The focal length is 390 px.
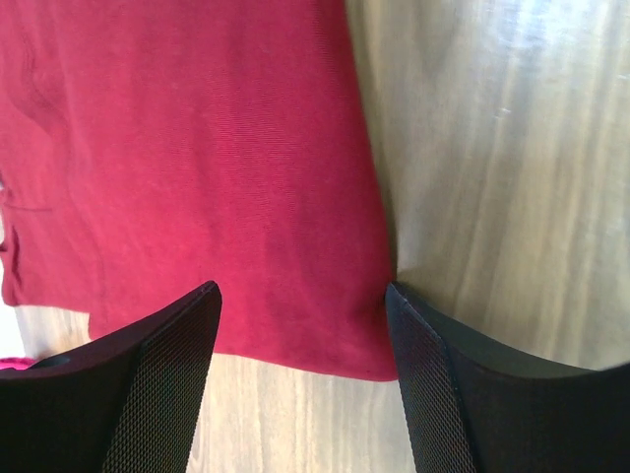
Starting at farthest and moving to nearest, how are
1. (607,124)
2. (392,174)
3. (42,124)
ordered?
1. (42,124)
2. (392,174)
3. (607,124)

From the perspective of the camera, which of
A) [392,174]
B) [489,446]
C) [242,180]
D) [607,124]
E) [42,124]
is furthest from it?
[42,124]

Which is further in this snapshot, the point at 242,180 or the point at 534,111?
the point at 242,180

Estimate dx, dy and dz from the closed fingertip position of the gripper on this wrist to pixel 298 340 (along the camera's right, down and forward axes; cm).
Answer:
(-0.2, 2.8, 3.1)

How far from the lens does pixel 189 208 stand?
189 millimetres

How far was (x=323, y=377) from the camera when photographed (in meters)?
0.19

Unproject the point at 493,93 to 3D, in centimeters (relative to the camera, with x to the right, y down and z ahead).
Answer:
(5.4, -4.6, 11.8)

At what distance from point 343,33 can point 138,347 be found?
0.387 feet

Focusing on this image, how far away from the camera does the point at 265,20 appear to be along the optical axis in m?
0.14

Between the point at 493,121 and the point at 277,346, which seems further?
the point at 277,346

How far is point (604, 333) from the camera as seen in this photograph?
0.386 ft

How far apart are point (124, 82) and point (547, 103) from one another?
18.0cm

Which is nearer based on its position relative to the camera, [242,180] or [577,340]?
[577,340]

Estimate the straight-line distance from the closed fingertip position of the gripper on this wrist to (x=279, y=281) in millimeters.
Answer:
26

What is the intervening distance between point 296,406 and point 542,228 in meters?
0.15

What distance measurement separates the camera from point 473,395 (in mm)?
67

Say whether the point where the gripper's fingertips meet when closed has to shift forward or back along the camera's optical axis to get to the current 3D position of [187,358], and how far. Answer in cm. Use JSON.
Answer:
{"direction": "back", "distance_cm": 3.8}

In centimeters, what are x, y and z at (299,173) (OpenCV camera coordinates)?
(-0.7, -2.6, 15.1)

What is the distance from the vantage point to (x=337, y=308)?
0.16 metres

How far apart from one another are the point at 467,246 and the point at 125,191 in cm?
17.5

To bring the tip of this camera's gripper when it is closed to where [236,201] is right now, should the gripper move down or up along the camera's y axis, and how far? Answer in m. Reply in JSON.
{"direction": "up", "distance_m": 0.036}

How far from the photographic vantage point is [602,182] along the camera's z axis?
0.356ft

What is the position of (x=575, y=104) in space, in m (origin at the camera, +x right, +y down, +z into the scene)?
(0.073, -0.038, 0.107)

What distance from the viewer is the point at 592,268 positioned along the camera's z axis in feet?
0.38

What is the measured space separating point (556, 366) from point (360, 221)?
8.6cm

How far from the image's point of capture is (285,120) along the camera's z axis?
147mm

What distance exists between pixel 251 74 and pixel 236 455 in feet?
0.76
